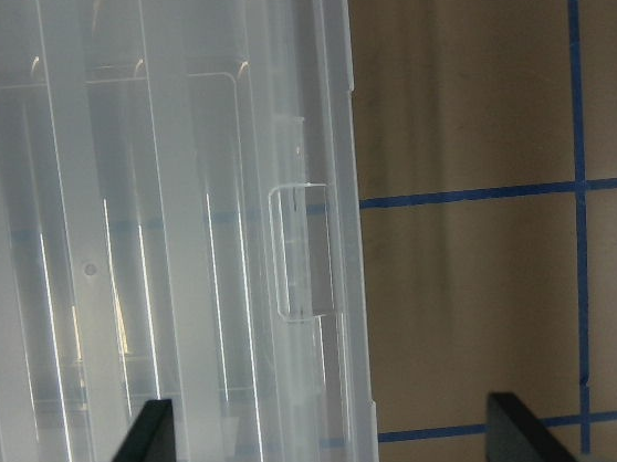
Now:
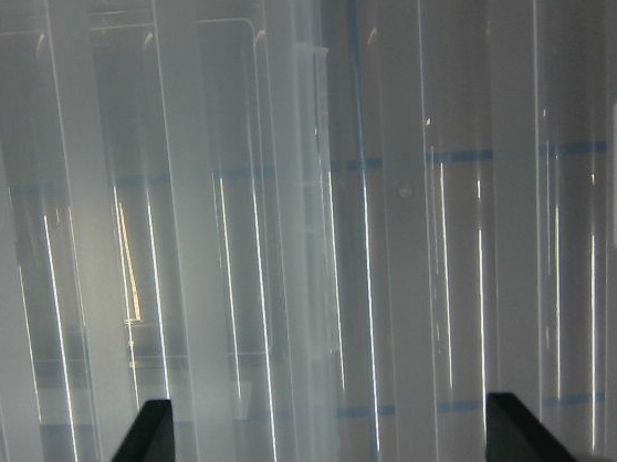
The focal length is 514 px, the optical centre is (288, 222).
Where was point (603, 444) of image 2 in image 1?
out of view
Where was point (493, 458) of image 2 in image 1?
on the gripper
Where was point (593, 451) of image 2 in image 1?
out of view
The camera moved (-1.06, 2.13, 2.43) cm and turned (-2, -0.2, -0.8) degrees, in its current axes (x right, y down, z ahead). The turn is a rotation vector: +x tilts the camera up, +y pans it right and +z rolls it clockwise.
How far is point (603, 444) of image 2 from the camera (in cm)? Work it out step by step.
Match in image 1: out of view, so can't triangulate
Estimated depth ≈ 49.6 cm
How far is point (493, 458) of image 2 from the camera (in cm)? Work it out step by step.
Match in image 1: it moves with the camera, so can't triangulate
Estimated depth ≈ 14.1 cm
